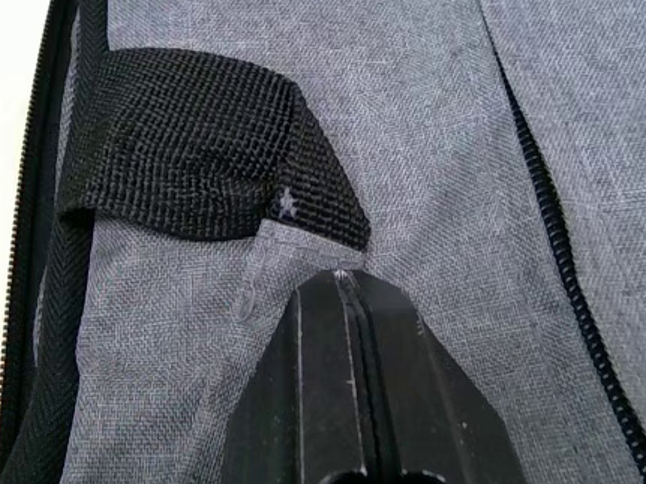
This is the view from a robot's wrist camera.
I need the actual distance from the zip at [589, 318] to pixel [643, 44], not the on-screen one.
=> The vector from the zip at [589, 318] to pixel [643, 44] has a length of 5.7 centimetres.
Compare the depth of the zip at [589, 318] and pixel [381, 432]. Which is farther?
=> Between pixel [381, 432] and the zip at [589, 318], the one that lies farther from the camera is the zip at [589, 318].
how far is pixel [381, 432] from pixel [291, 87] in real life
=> The Euclidean distance from pixel [291, 87] to pixel [381, 432] measures 6.8 centimetres.
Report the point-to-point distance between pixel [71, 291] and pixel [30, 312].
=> The distance separating pixel [71, 291] and pixel [30, 312] is roughly 1.4 centimetres.
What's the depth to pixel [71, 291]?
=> Pixel [71, 291] sits 10.0 centimetres from the camera.
